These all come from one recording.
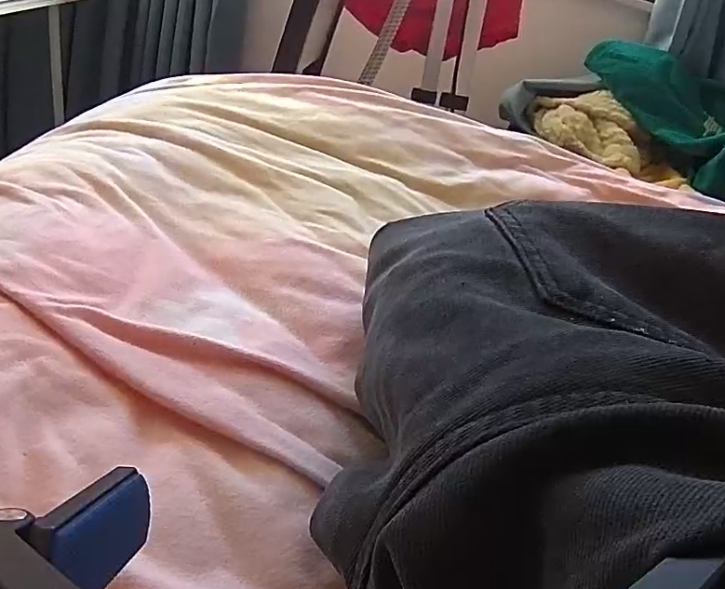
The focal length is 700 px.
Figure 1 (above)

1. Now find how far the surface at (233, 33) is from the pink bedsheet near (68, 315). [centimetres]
roughly 166 centimeters
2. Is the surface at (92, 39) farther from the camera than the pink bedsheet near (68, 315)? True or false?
true
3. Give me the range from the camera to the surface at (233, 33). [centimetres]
roughly 178 centimeters
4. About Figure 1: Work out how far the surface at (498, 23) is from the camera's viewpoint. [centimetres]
roughly 139 centimeters
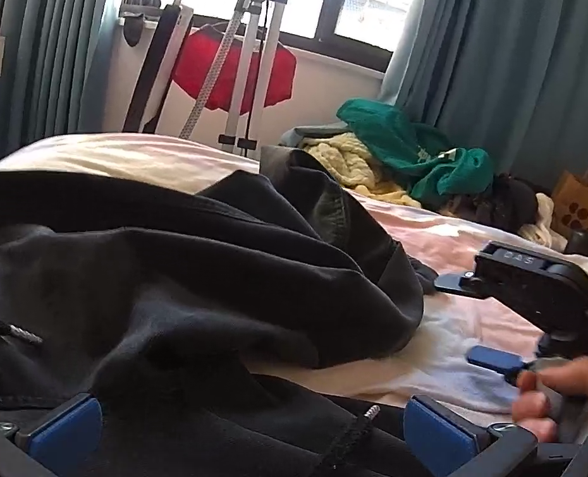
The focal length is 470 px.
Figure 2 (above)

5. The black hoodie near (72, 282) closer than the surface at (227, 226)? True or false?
true
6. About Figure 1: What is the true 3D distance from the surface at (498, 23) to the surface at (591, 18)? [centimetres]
roughly 47 centimeters
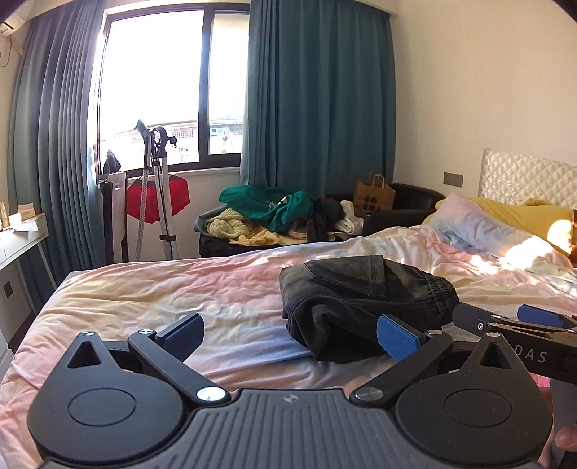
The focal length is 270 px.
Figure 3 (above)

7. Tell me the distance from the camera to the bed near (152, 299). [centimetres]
roughly 57 centimeters
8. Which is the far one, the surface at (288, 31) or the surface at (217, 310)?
the surface at (288, 31)
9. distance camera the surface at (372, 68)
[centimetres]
roughly 183 centimeters
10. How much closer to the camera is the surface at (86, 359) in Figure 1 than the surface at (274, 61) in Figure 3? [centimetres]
130 centimeters
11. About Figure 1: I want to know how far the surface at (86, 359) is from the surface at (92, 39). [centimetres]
roughly 177 centimeters
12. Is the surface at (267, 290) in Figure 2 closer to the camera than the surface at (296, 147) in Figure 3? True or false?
true
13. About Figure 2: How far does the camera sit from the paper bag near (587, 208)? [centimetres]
roughly 169 centimeters
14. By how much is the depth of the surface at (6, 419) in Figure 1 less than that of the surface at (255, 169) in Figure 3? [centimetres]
156 centimeters
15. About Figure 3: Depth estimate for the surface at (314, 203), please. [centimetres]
roughly 166 centimeters
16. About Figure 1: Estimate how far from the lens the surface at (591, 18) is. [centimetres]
roughly 169 centimeters
